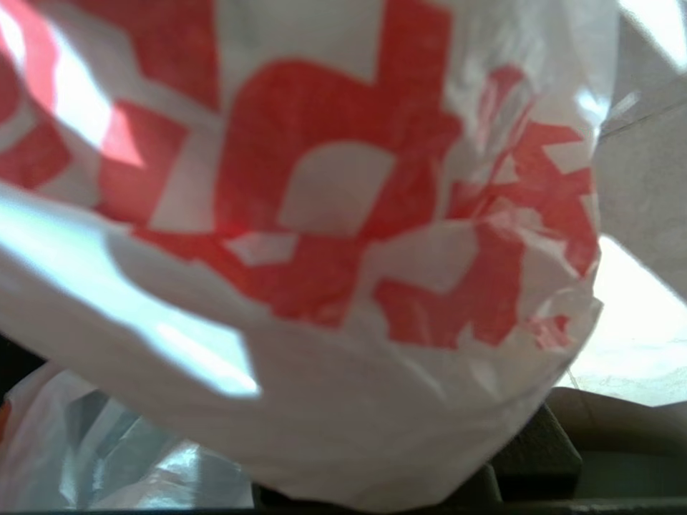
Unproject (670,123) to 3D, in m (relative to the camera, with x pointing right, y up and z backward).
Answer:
(0.210, 0.086, -0.293)

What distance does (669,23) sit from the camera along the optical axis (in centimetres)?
25.8

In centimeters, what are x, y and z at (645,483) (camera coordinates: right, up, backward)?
(31.4, -23.5, -47.3)

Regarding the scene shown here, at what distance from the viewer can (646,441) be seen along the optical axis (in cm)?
52.8

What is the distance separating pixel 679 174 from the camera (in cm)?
31.5

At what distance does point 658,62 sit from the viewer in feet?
0.889

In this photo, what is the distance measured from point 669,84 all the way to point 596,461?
40.3 cm

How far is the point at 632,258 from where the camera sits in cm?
36.6

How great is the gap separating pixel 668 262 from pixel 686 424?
0.250 meters

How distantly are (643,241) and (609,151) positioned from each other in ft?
0.294

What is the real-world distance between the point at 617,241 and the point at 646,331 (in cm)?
11.8

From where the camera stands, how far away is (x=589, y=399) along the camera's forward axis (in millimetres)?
497

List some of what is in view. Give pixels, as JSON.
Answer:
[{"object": "printed bag", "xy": [315, 215]}]

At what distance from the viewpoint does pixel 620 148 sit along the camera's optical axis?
0.308m

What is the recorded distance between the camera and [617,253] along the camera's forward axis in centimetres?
36.5
